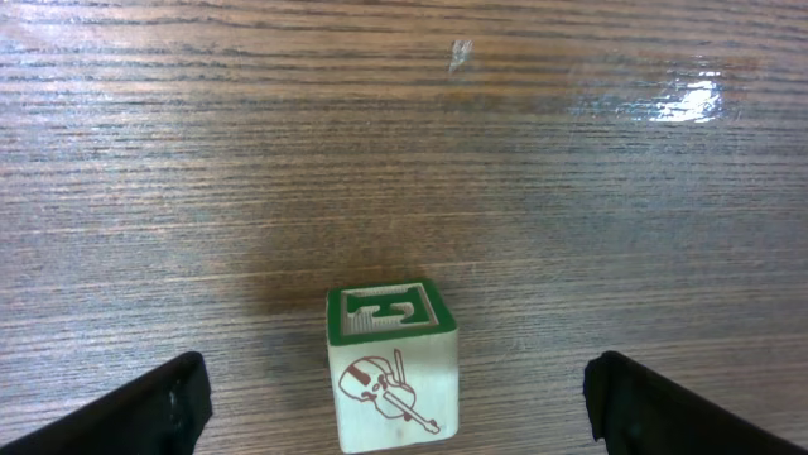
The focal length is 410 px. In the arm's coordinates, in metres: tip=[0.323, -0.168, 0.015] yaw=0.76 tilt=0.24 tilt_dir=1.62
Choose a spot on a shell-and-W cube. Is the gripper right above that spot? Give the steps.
Shell-and-W cube: at (392, 321)
Spot straight below the gripper: (401, 373)
Offset right in the picture ≈ -0.001 m
Offset up in the picture ≈ 0.011 m
Picture right, in the arm's axes = (cos(yaw), sin(yaw)) = (cos(0.76), sin(0.76)) = (0.725, 0.689)
Picture up, in the arm's axes = (-sin(yaw), cos(yaw)) = (-0.689, 0.725)
Move = offset right × picture right + offset up × picture up = -0.001 × (0.725, 0.689) + 0.011 × (-0.689, 0.725) = (-0.008, 0.007) m
Target = tip + move = (0.323, -0.168) + (-0.008, 0.007) = (0.315, -0.161) m
Distance to move = √((-0.008)² + 0.007²) = 0.011 m
Lined up (within 0.02 m)? 0.011 < 0.02, so yes
